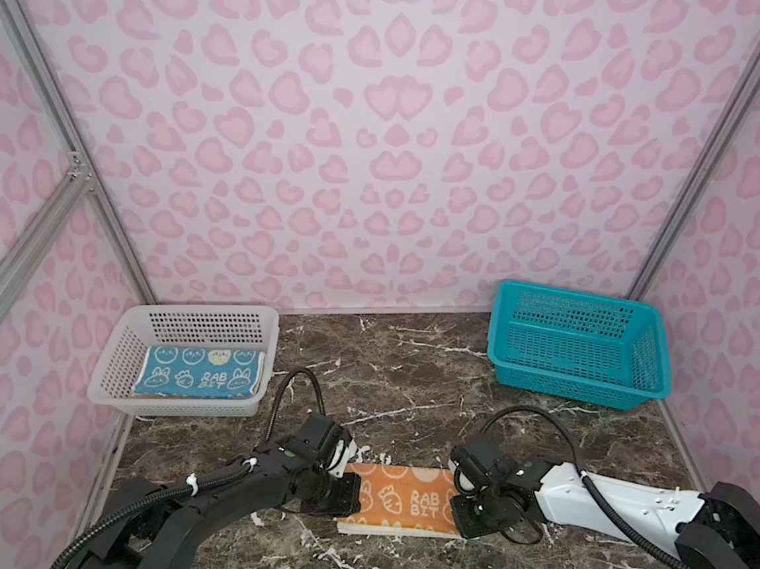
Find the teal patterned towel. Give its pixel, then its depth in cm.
(164, 370), 107.1 cm
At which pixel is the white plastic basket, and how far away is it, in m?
(203, 359), 1.087 m
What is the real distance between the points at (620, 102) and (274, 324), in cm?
78.8
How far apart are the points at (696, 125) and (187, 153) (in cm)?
95.7
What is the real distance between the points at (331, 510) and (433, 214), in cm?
65.0
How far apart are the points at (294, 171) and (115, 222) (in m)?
0.40
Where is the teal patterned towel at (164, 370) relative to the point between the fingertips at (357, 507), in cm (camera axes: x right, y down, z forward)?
-42.2, -23.9, 18.5
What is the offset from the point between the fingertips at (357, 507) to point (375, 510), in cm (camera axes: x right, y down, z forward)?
3.2, 0.6, 0.2
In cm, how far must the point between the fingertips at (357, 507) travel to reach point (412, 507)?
10.0
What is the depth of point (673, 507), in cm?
49.2
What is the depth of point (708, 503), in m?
0.48
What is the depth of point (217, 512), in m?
0.53
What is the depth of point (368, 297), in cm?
123.7
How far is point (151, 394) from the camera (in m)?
1.03
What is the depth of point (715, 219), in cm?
97.3
